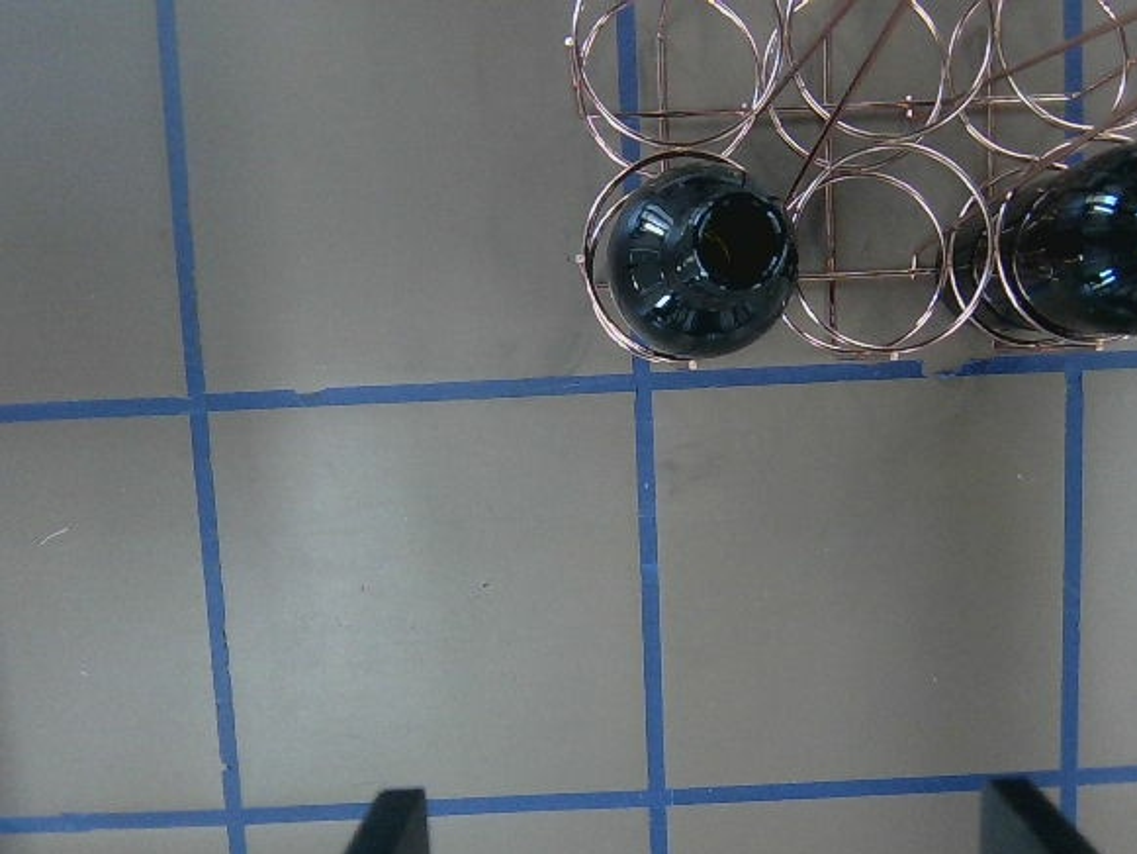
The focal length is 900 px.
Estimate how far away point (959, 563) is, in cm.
50.8
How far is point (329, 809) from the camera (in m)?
0.522
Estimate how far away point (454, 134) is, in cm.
48.0
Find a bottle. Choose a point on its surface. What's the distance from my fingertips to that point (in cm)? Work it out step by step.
Where the fingertips would meet: at (699, 804), depth ≈ 16.0 cm
Bottle: at (701, 245), depth ≈ 23.8 cm
Forward = object depth - fingertip depth = 23.8 - 16.0 = 7.8 cm
Right of the fingertips ≈ 0.6 cm
Down from the fingertips ≈ -11.8 cm
Total distance = sqrt(forward^2 + right^2 + down^2) = sqrt(7.8^2 + 0.6^2 + (-11.8)^2) = 14.2 cm
